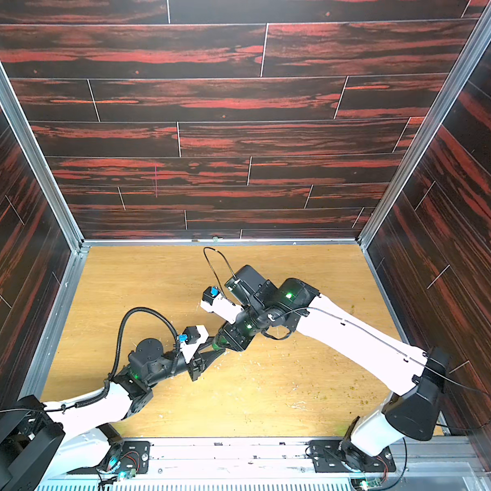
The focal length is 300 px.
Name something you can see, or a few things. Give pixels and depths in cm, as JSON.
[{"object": "front aluminium rail", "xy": [176, 463], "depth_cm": 74.9}]
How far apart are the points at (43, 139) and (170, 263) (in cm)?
57.2
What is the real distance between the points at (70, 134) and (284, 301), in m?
0.818
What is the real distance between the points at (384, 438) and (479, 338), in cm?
40.5
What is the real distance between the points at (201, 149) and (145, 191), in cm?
25.8
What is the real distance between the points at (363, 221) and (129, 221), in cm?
92.8
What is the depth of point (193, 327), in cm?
66.1
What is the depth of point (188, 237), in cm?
125.2
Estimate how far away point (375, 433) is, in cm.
57.1
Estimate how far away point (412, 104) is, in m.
0.842
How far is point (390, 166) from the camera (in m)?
0.989
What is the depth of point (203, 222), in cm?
118.0
